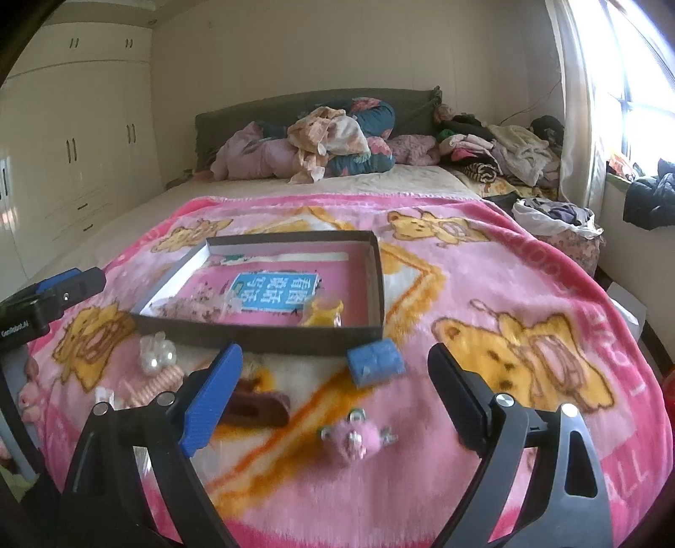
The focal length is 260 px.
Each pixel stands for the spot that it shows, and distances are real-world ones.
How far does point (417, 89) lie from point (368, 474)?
2.373 m

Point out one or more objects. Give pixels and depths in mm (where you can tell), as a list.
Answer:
- blue small box (375, 362): 201 mm
- yellow clear clip (322, 314)
- pink blanket (506, 295): 293 mm
- dark shallow box (262, 334): 228 mm
- pink fluffy clip (354, 439): 142 mm
- brown clip (257, 411): 174 mm

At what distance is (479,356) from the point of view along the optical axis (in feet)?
0.686

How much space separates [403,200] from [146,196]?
2.777 meters

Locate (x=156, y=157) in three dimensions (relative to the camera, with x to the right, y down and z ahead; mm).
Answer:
(-2035, -1355, 2197)

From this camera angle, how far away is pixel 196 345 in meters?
0.248

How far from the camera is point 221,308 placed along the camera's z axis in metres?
0.271

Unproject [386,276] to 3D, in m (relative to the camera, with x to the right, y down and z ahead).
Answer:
(0.071, 0.000, 0.357)

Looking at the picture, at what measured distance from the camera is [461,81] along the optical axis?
153.0 centimetres

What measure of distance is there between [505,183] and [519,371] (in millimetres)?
1523

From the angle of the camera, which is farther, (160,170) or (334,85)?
(160,170)

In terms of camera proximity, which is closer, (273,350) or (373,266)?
(273,350)

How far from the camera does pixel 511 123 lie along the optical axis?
150.2cm

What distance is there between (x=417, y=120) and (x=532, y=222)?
3.835ft

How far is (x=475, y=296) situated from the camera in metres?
0.296

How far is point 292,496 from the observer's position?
128 mm

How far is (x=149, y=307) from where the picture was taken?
28.0cm
